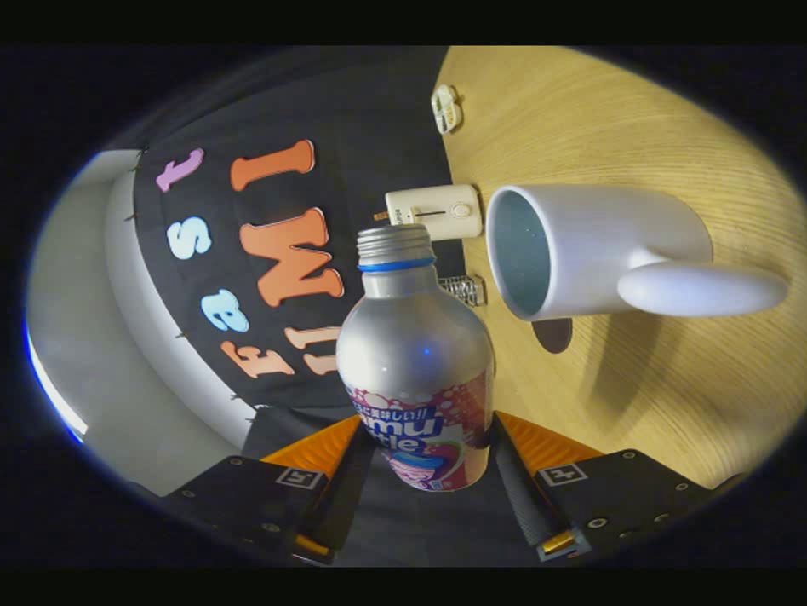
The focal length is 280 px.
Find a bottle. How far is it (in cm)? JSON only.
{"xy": [413, 343], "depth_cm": 9.4}
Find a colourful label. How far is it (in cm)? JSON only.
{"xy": [428, 427], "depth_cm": 10.3}
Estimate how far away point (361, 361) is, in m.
0.097
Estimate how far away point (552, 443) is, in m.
0.097
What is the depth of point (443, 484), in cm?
12.5
